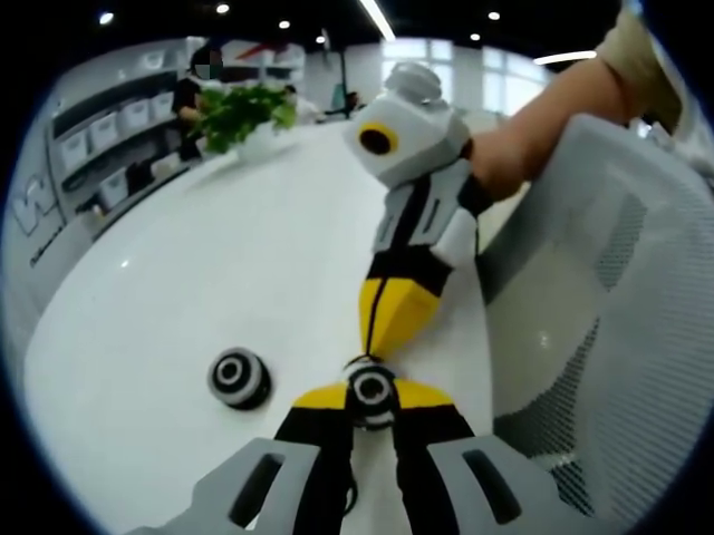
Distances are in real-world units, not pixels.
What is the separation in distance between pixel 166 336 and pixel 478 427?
0.271 m

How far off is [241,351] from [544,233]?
0.258 meters

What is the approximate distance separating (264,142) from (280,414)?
773mm

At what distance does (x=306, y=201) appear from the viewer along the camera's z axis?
13.98 inches

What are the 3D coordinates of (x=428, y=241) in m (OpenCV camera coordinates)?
(0.034, -0.018, 0.125)

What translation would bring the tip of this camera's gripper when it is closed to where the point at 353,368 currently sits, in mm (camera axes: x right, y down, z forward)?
(-11, -4, 14)

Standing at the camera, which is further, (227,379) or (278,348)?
(278,348)

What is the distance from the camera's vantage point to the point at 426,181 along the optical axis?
0.157 meters

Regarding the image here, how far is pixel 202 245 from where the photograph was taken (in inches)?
11.11

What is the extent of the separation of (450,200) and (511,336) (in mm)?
134

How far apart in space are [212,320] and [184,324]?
0.118 feet

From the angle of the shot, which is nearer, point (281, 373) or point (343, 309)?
point (281, 373)

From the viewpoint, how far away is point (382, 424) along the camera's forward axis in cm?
10.8

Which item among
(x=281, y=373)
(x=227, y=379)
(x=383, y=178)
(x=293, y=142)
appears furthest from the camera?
(x=293, y=142)

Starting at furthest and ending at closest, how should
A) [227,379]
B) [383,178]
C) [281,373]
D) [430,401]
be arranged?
1. [383,178]
2. [281,373]
3. [227,379]
4. [430,401]

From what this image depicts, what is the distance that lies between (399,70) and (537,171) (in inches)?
5.91

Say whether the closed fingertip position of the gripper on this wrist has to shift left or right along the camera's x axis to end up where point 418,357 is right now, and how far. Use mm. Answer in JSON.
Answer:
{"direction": "right", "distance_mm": 33}

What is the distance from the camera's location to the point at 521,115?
153 millimetres

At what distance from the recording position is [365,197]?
345 millimetres

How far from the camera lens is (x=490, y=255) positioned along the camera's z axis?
224 millimetres

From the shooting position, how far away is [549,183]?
153 mm

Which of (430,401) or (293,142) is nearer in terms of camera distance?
(430,401)

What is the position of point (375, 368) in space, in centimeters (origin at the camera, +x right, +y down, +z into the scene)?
(0.5, 5.4, 12.7)

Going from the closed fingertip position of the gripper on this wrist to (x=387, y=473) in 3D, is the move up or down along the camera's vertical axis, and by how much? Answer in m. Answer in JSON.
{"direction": "down", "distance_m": 0.051}

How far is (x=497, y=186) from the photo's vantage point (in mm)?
160

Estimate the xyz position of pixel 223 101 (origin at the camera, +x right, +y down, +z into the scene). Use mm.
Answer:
(-432, -522, 480)

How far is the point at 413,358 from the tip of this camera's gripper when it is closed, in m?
0.046
